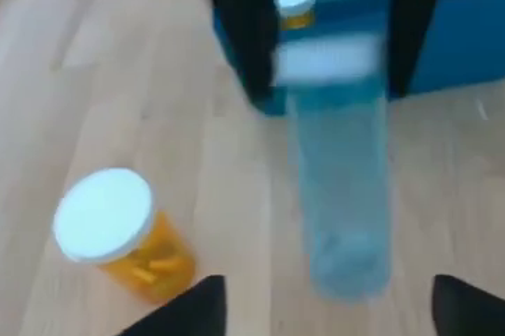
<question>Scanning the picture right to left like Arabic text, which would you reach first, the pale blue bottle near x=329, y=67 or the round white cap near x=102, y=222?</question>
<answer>the pale blue bottle</answer>
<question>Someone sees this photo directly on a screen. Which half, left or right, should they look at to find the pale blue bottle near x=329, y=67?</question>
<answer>right</answer>
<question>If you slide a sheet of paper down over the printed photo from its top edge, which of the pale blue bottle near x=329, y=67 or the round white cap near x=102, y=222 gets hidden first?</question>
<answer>the pale blue bottle</answer>
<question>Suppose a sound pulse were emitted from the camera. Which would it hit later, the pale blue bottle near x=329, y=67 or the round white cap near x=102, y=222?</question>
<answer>the round white cap</answer>
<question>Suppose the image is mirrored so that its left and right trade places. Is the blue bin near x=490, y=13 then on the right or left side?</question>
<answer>left</answer>
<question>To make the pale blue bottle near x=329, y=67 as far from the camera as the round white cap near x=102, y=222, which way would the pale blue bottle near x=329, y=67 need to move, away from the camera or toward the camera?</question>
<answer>away from the camera</answer>
